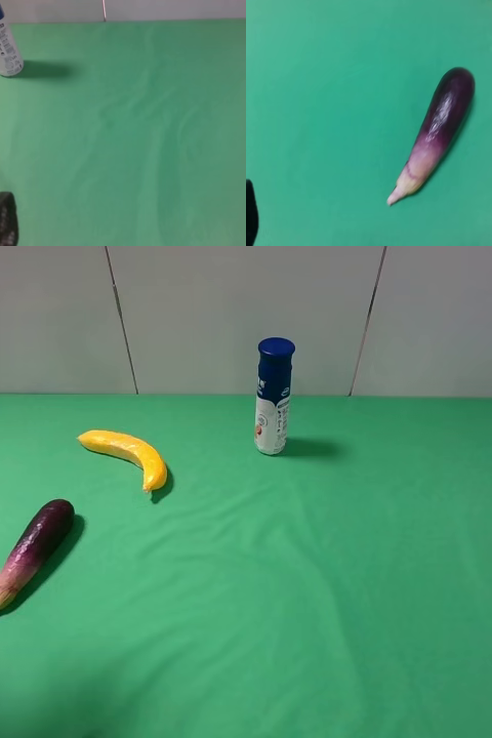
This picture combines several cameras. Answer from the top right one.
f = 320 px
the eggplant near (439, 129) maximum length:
148 millimeters
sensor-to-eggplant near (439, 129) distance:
341 millimeters
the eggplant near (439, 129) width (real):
34 millimeters
